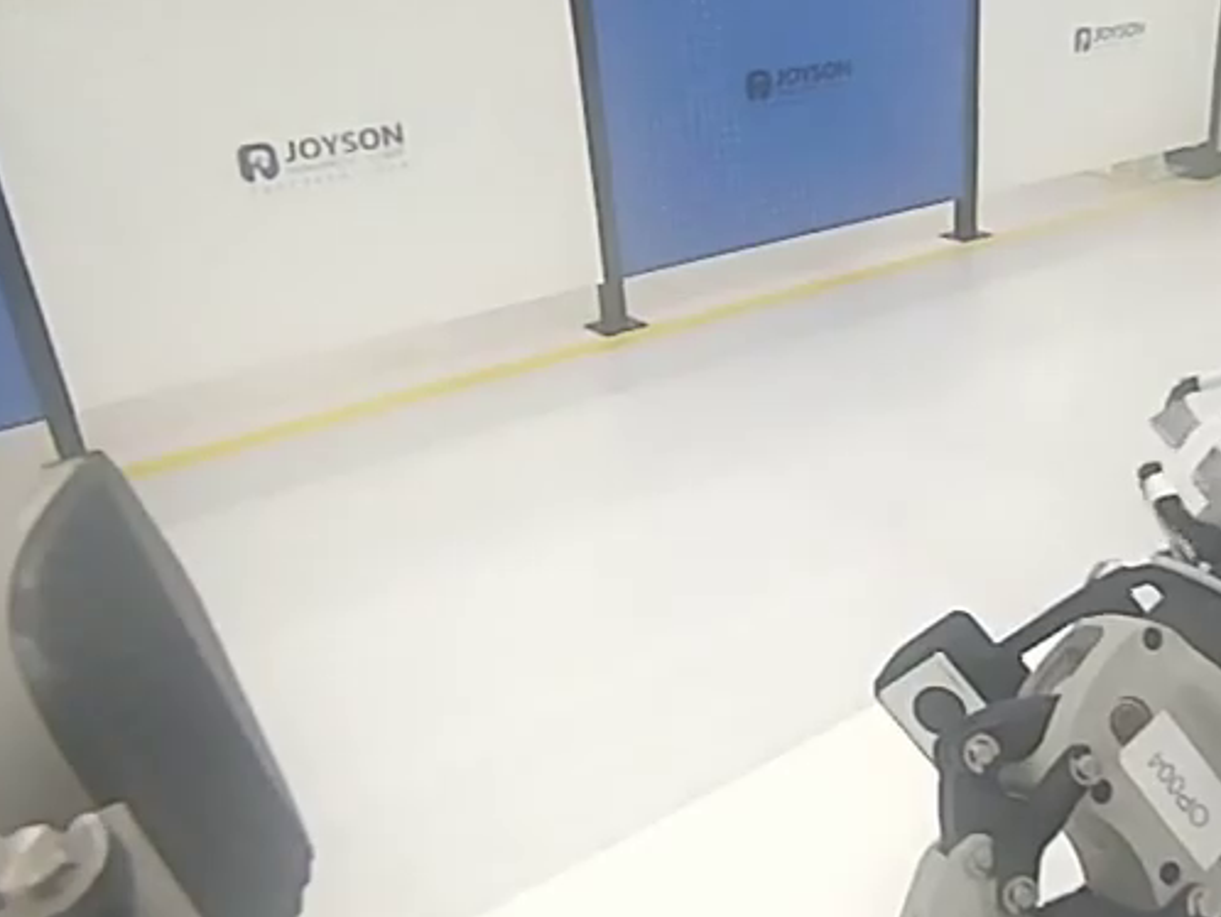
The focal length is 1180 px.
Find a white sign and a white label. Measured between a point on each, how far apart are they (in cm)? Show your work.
White sign: at (256, 163), depth ≈ 278.6 cm
White label: at (1160, 766), depth ≈ 28.1 cm
Offset in the image plane ≈ 161.2 cm
Depth offset = 278.6 − 28.1 = 250.5 cm
Distance = √(offset in the image plane² + depth offset²) = √(161.2² + 250.5²) = 297.9 cm
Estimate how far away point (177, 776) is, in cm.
9.4
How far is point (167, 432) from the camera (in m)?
2.922
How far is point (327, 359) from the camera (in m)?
3.248
